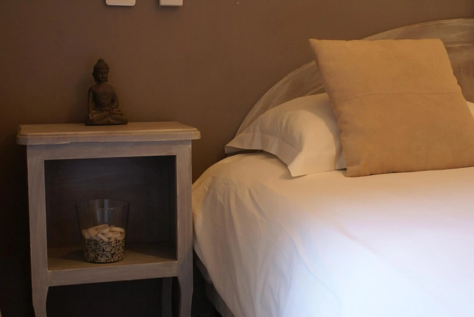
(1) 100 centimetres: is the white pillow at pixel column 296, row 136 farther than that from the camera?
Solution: yes
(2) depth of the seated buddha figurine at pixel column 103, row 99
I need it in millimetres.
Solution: It's about 2044 millimetres away.
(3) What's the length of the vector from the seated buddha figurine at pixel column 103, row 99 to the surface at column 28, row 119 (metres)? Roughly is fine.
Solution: About 0.23 metres.
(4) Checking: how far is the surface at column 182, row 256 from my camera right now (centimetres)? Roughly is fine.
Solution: It's 197 centimetres away.
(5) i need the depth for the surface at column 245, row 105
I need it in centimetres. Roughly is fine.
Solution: Roughly 227 centimetres from the viewpoint.
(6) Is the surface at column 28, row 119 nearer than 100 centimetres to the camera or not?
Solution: no
